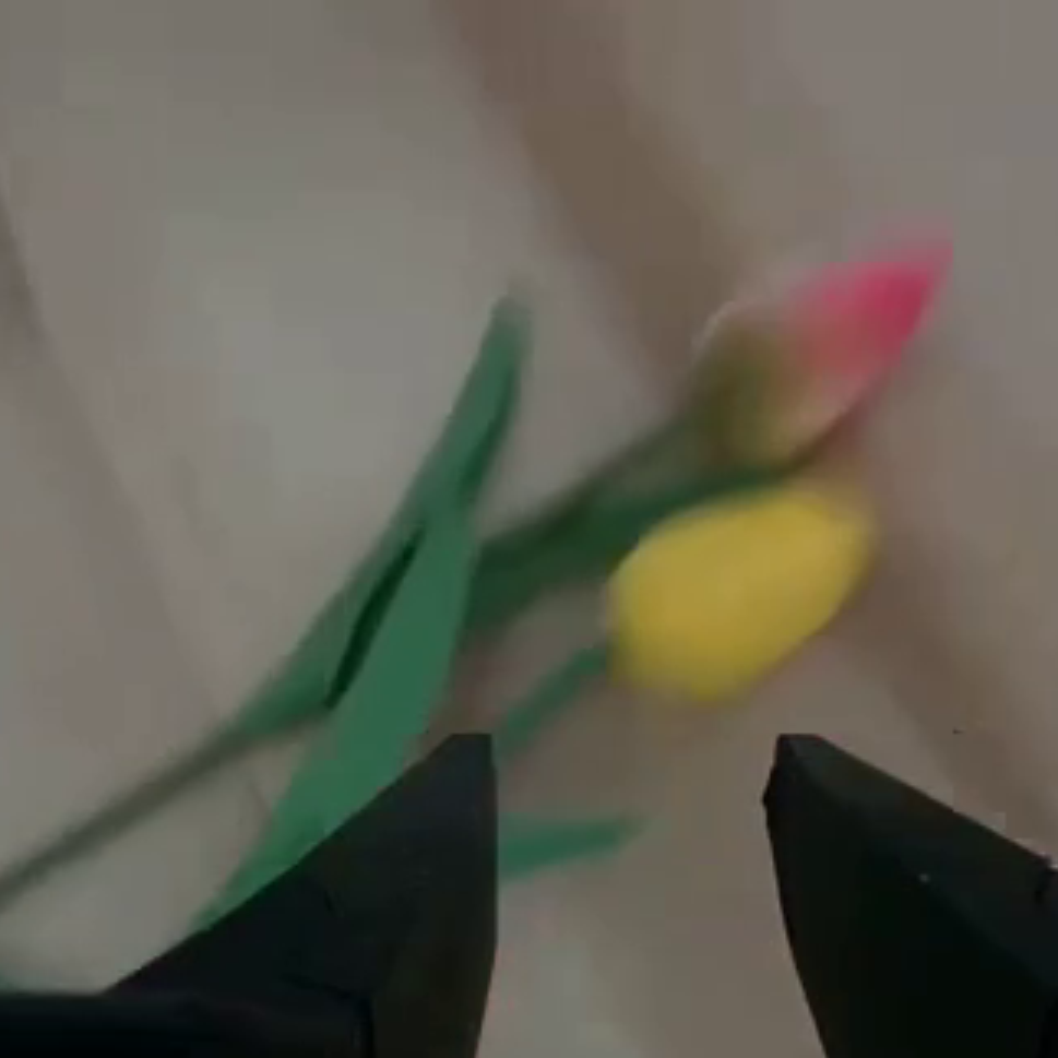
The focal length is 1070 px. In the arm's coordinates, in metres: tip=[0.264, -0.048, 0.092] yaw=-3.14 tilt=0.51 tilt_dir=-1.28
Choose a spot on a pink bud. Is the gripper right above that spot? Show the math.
Pink bud: pixel (827, 335)
Going straight down, the gripper lands at: (681, 756)
Offset right in the image ≈ 0.028 m
Offset up in the image ≈ 0.077 m
Image right, in the arm's axes = (cos(yaw), sin(yaw)) = (cos(-3.14), sin(-3.14)) = (-1.000, -0.002)
Image up, in the arm's axes = (-sin(yaw), cos(yaw)) = (0.002, -1.000)
Move = offset right · image right + offset up · image up = 0.028 · (-1.000, -0.002) + 0.077 · (0.002, -1.000) = (-0.028, -0.077) m
New position = tip + move = (0.264, -0.048) + (-0.028, -0.077) = (0.236, -0.125) m
Length of the move = √((-0.028)² + (-0.077)²) = 0.082 m
Lined up (within 0.02 m)? 0.082 ≥ 0.02, so no
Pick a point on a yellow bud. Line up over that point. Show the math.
Yellow bud: pixel (728, 594)
Going straight down, the gripper lands at: (681, 756)
Offset right in the image ≈ 0.009 m
Offset up in the image ≈ 0.029 m
Image right, in the arm's axes = (cos(yaw), sin(yaw)) = (cos(-3.14), sin(-3.14)) = (-1.000, -0.002)
Image up, in the arm's axes = (-sin(yaw), cos(yaw)) = (0.002, -1.000)
Move = offset right · image right + offset up · image up = 0.009 · (-1.000, -0.002) + 0.029 · (0.002, -1.000) = (-0.009, -0.029) m
New position = tip + move = (0.264, -0.048) + (-0.009, -0.029) = (0.255, -0.077) m
Length of the move = √((-0.009)² + (-0.029)²) = 0.030 m
Lined up before moving (within 0.02 m)? 0.030 ≥ 0.02, so no
